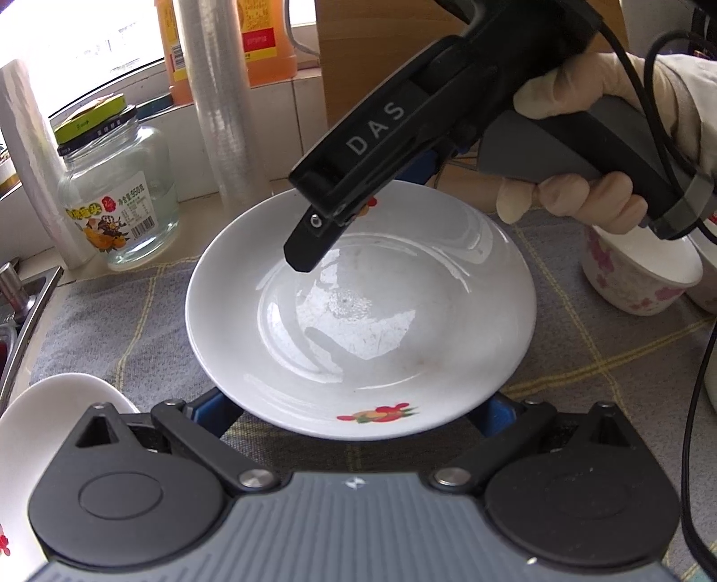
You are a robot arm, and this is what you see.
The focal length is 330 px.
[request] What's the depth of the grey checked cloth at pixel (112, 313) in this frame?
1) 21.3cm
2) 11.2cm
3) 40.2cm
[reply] 1) 21.3cm
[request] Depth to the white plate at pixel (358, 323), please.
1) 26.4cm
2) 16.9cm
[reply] 2) 16.9cm
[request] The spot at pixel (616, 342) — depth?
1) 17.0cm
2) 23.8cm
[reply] 1) 17.0cm
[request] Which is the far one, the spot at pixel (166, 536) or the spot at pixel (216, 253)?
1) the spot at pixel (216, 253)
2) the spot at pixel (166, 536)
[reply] 1) the spot at pixel (216, 253)
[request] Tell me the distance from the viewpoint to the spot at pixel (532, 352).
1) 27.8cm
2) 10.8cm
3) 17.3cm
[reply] 3) 17.3cm
